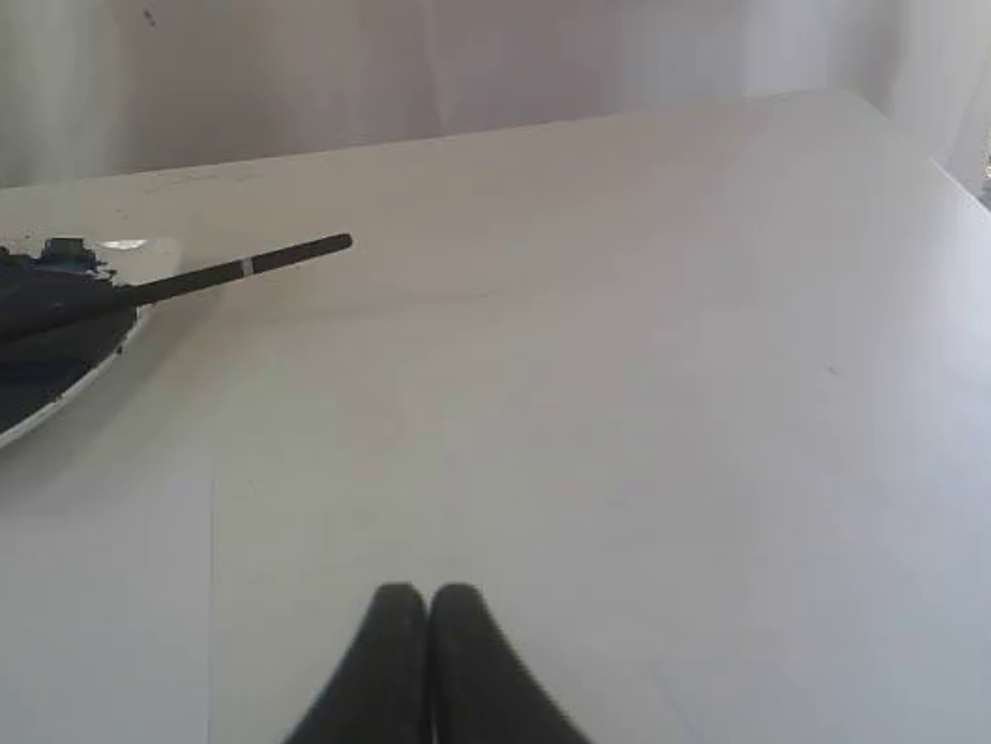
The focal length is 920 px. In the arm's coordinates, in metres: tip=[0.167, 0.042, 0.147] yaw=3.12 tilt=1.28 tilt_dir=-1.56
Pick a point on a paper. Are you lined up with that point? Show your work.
Paper: pixel (0, 692)
Where the gripper would land, going straight down: below the image
Offset right in the image ≈ -0.160 m
Offset up in the image ≈ 0.123 m
Image right, in the arm's axes = (cos(yaw), sin(yaw)) = (cos(3.12), sin(3.12)) = (-1.000, 0.022)
Image up, in the arm's axes = (-sin(yaw), cos(yaw)) = (-0.022, -1.000)
Move = offset right · image right + offset up · image up = -0.160 · (-1.000, 0.022) + 0.123 · (-0.022, -1.000) = (0.157, -0.127) m
New position = tip + move = (0.167, 0.042) + (0.157, -0.127) = (0.324, -0.085) m
Distance to move = √(0.157² + (-0.127)²) = 0.202 m
Lined up (within 0.02 m)? 0.202 ≥ 0.02, so no
